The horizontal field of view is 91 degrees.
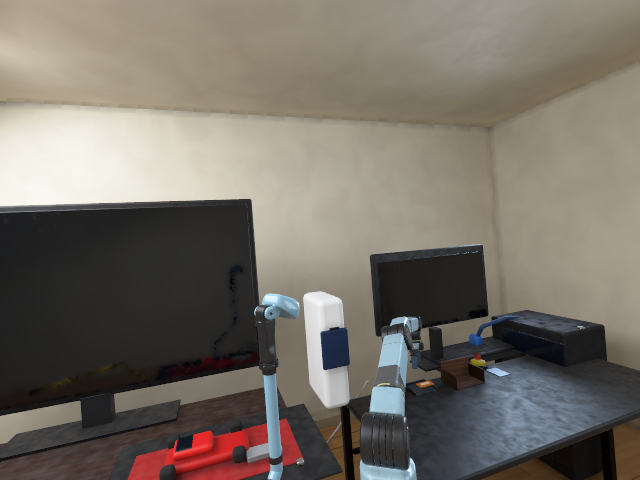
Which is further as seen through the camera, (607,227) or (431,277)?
(607,227)

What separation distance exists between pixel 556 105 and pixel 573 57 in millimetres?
750

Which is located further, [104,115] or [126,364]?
[104,115]

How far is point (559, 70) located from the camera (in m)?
2.30

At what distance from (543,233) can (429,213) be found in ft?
3.40

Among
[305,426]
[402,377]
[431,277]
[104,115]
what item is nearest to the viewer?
[402,377]

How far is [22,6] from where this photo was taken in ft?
4.48

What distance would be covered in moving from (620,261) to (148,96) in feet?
12.11

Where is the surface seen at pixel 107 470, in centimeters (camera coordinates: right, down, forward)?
(-79.7, 86.4, 119.1)

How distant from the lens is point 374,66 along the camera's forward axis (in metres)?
2.06

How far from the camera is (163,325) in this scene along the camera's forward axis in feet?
5.18

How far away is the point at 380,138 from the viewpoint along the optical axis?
304.6 cm

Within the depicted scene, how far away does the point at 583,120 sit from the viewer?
2594mm

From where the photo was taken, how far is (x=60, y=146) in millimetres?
2238

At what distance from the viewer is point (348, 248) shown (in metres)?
2.91

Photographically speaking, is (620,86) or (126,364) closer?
(126,364)

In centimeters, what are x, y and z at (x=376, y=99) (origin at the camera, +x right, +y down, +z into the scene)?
(45.4, -113.0, 255.5)

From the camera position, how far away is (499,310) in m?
3.45

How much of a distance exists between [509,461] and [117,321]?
1.77m

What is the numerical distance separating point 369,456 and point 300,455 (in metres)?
0.41

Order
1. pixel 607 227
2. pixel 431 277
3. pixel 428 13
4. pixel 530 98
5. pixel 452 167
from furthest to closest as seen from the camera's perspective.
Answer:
pixel 452 167 > pixel 530 98 > pixel 607 227 > pixel 431 277 > pixel 428 13

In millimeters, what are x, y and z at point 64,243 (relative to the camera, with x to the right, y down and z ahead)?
(-1174, 16, 1460)

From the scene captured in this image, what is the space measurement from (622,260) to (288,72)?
2.81m
